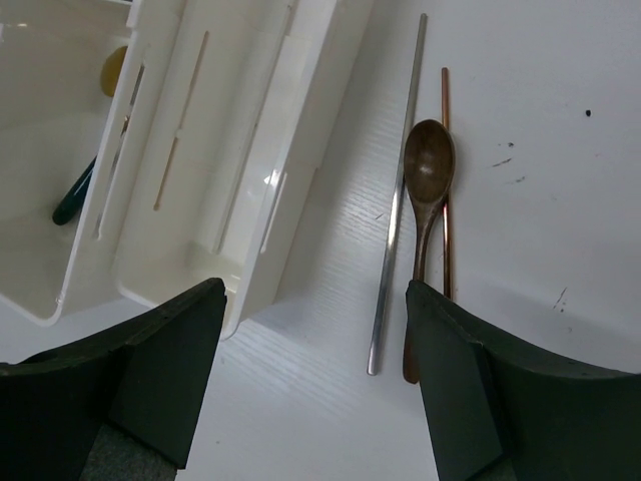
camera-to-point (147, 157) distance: 24.3 cm
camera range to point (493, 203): 23.5 cm
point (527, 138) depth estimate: 23.0 cm
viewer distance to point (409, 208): 25.2 cm
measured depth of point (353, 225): 26.3 cm
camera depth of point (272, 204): 22.1 cm
